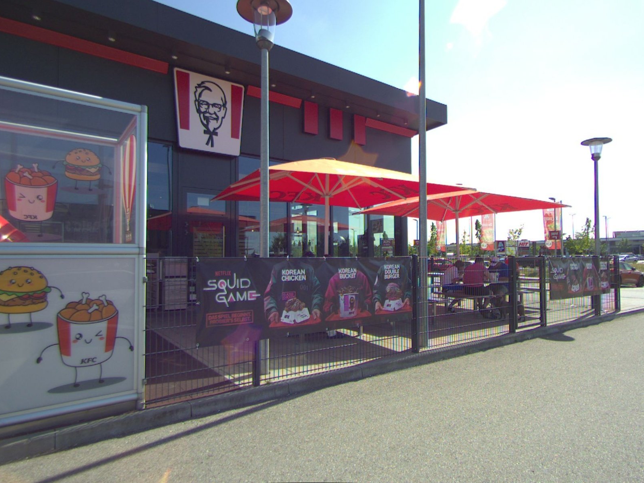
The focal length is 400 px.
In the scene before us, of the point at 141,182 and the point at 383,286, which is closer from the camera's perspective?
the point at 141,182

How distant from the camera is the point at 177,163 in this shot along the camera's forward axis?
33.8 feet

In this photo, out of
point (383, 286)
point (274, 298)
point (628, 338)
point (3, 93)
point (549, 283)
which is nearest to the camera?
point (3, 93)

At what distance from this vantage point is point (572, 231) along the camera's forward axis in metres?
63.2

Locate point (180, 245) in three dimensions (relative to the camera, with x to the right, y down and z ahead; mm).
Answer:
(-3681, 105, 10205)

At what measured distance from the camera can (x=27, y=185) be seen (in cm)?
387

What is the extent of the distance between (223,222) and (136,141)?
7.60 m

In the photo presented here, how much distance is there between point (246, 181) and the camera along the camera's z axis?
8.50 meters

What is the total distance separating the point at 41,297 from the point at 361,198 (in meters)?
7.78

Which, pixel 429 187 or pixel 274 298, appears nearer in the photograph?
pixel 274 298

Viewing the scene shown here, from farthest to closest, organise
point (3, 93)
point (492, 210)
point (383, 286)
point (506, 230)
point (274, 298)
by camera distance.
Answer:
point (506, 230) > point (492, 210) > point (383, 286) > point (274, 298) > point (3, 93)

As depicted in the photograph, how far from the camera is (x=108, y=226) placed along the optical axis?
4.35 m

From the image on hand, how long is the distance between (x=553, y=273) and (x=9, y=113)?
8.75m

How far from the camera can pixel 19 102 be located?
305 cm

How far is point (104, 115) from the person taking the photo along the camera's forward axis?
137 inches

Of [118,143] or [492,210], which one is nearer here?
[118,143]

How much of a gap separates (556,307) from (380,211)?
504cm

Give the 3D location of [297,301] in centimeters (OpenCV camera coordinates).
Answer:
(-27, 62, 430)

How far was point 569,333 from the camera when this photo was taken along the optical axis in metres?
7.02

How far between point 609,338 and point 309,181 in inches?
247

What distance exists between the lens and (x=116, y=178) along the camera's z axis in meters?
4.34

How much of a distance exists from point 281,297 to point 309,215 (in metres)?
12.4

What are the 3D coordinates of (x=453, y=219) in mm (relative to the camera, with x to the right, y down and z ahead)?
(3512, -559, 10644)
